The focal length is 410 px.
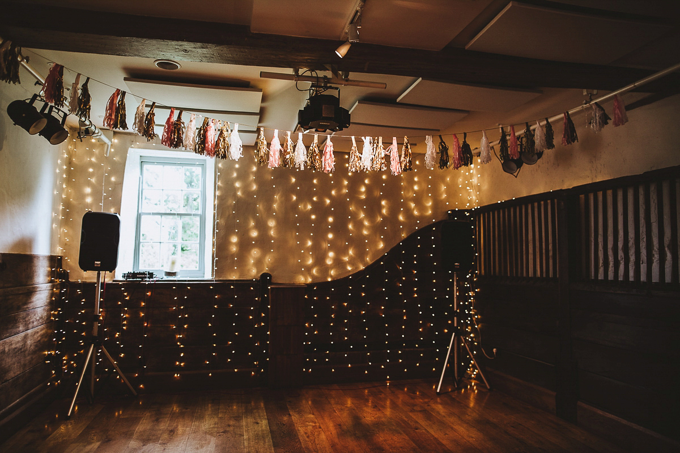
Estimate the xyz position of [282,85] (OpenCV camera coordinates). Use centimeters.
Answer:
(-49, -120, 353)

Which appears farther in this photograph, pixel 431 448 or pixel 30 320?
pixel 30 320

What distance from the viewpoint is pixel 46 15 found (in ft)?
7.64

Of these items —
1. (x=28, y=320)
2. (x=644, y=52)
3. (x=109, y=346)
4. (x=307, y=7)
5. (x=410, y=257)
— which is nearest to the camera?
(x=307, y=7)

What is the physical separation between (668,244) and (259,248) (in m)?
3.96

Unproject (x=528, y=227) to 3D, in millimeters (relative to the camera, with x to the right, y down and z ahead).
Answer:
(2015, 9, 4422)

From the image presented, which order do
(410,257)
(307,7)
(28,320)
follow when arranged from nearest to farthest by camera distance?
(307,7) < (28,320) < (410,257)

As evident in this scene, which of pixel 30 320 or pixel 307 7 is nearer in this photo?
pixel 307 7

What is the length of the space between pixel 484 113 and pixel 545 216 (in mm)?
1196

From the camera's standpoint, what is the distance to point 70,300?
4332 millimetres

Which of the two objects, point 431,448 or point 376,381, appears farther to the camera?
point 376,381

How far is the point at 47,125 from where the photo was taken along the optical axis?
332cm

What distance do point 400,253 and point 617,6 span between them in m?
3.49

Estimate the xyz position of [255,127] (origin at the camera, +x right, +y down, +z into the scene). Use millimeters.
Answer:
(-925, -1080, 4516)

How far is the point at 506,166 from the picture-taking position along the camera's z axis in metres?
4.48

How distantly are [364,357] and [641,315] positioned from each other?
9.34ft

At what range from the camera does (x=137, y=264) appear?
16.2 feet

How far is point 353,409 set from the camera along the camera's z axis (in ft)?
13.0

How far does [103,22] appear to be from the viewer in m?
2.38

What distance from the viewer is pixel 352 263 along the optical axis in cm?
528

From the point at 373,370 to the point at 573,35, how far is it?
12.8 ft

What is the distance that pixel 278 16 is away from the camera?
233 centimetres

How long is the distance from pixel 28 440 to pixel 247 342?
2.08 metres
